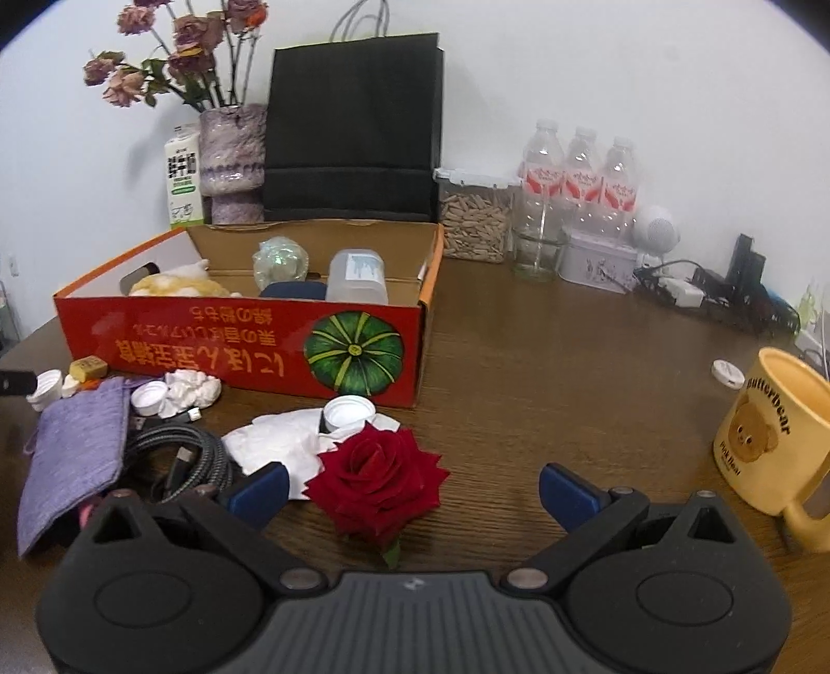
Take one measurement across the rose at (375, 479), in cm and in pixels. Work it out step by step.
True size ≈ 4.6 cm
Edges: (340, 442), (413, 518)
Size in the image = √((413 − 340)² + (518 − 442)²) = 105 px
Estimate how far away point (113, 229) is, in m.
0.71
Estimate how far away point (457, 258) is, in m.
0.54
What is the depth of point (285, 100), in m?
0.43
